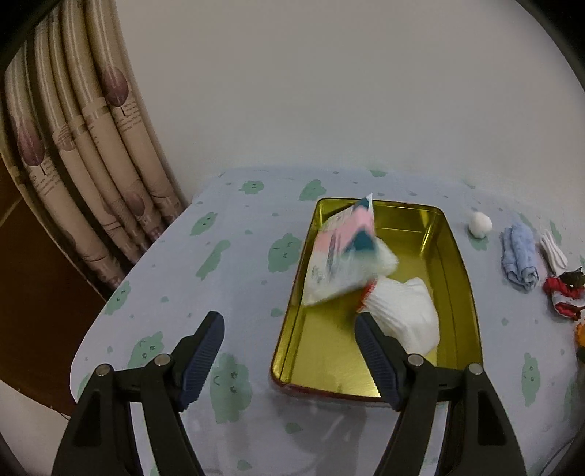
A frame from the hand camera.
Operator: i need the depth for the point at (301, 370)
Spell it out.
Robot: nineteen centimetres
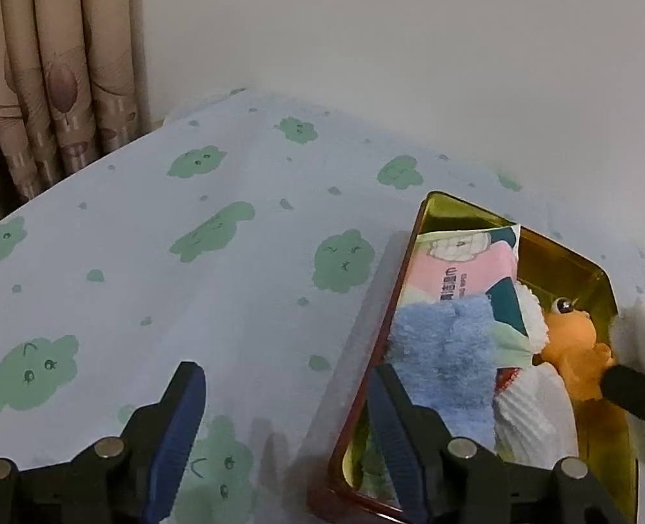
Operator: i need the depth for the pink packet at (453, 274)
Spell it out.
Robot: twenty-four centimetres
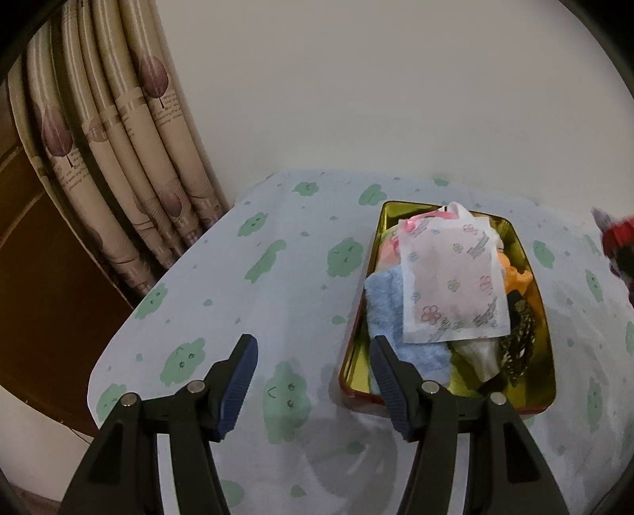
Operator: i need the depth for the beige curtain at (119, 159)
Spell it out.
Robot: forty-two centimetres
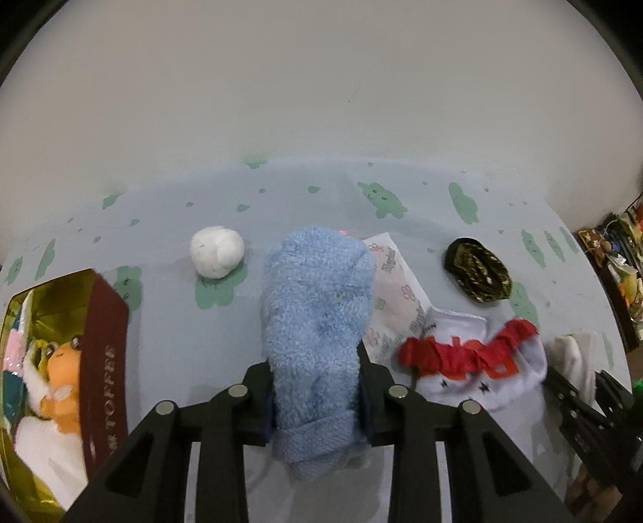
Operator: i need the depth for the point at (482, 185)
Spell it out.
Robot: thirty-one centimetres
